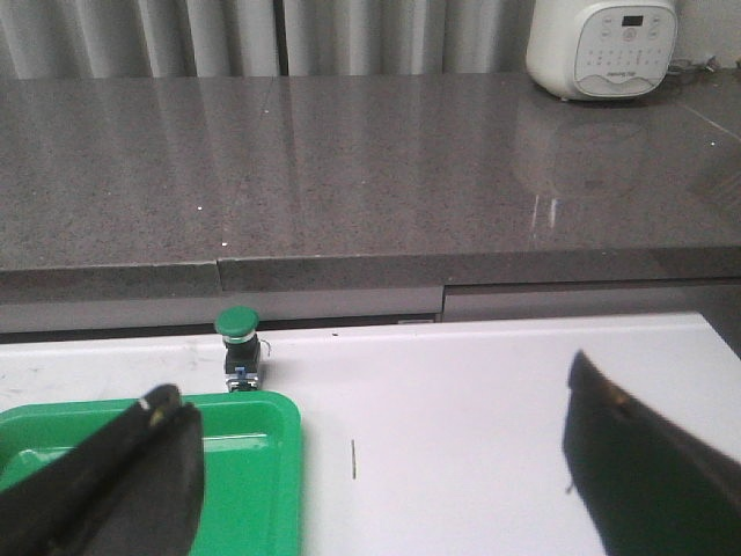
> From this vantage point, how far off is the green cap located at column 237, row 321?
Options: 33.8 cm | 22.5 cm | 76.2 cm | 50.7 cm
50.7 cm
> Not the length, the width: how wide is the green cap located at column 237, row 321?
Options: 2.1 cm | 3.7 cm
3.7 cm
